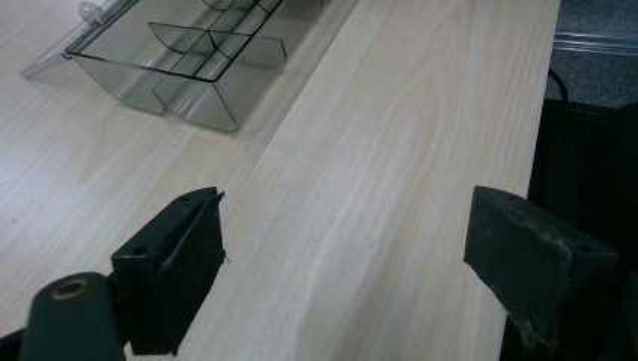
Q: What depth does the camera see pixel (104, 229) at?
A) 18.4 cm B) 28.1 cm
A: A)
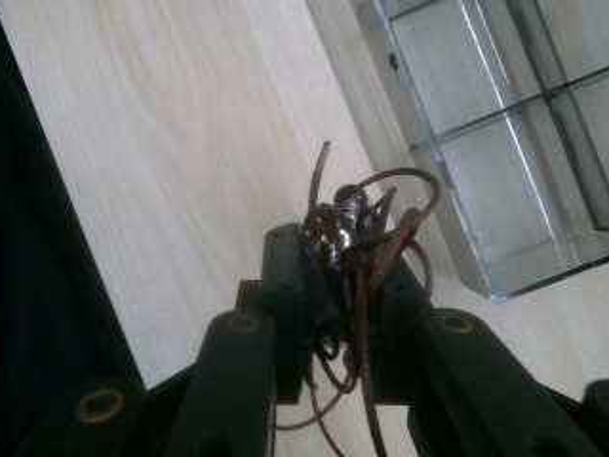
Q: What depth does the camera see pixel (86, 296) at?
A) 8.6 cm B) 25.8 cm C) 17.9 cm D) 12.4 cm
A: B)
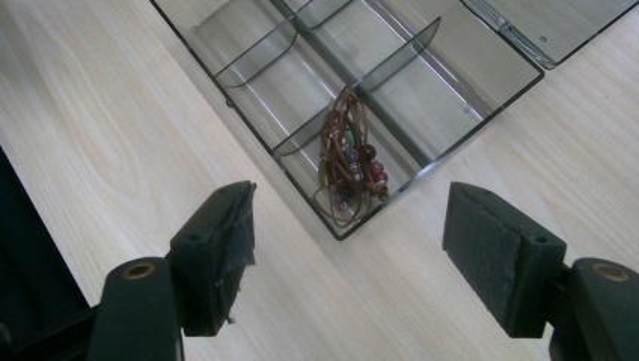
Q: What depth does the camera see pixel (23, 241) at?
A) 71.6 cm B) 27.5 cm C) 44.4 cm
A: B)
